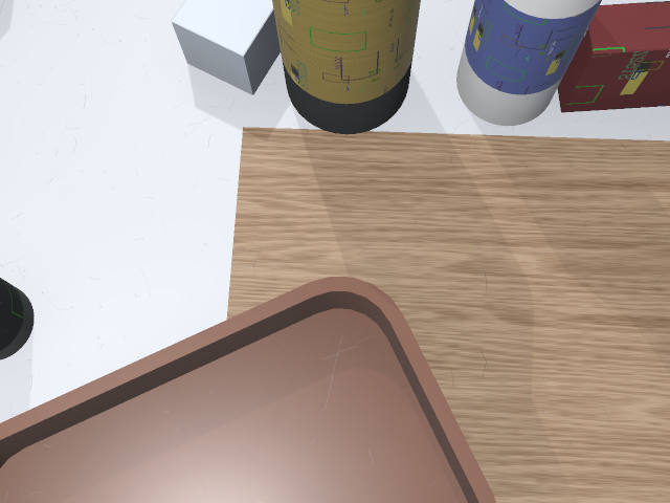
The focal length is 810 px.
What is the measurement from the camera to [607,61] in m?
0.432

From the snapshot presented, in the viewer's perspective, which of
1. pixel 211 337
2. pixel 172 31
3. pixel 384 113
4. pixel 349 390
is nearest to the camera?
pixel 211 337

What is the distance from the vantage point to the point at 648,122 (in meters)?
0.487

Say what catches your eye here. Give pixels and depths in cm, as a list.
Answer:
- cube (229, 39): 45.5 cm

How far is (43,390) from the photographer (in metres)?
0.449

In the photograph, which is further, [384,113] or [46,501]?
[384,113]

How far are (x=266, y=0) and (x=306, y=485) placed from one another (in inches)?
10.61

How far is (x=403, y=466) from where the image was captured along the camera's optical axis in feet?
1.409

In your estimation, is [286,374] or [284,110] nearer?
[286,374]

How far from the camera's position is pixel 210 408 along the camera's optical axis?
1.445ft

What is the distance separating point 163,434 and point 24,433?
0.071 meters

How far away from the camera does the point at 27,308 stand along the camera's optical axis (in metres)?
0.453

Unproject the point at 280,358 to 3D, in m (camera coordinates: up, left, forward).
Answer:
(-0.059, 0.030, 0.447)

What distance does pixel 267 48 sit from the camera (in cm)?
48.1

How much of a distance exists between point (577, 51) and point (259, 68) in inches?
7.21

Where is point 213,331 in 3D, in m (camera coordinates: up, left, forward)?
(-0.041, 0.062, 0.411)

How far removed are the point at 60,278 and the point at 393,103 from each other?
21.8 centimetres

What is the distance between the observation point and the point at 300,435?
0.435 metres
